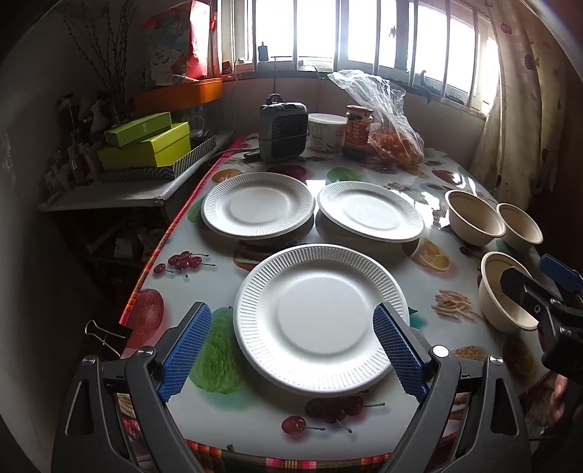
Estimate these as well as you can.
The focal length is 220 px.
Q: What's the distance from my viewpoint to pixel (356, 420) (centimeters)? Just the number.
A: 13.9
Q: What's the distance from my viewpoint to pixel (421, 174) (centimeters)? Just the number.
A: 48.7
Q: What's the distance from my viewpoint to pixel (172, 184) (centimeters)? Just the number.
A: 44.2
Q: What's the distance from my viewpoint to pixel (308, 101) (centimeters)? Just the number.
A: 66.5
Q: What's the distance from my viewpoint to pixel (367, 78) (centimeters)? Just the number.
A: 44.8
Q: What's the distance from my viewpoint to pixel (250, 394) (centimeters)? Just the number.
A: 15.8
